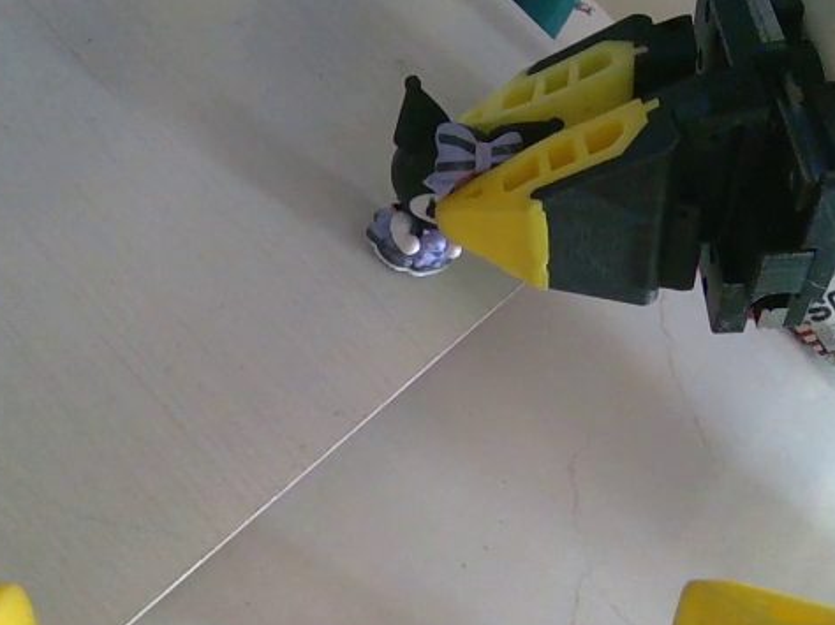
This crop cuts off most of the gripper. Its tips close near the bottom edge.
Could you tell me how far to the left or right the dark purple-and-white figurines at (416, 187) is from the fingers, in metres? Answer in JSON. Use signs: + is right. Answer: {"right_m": 0.021}
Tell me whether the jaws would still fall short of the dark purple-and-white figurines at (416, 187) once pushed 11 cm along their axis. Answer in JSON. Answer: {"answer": true}
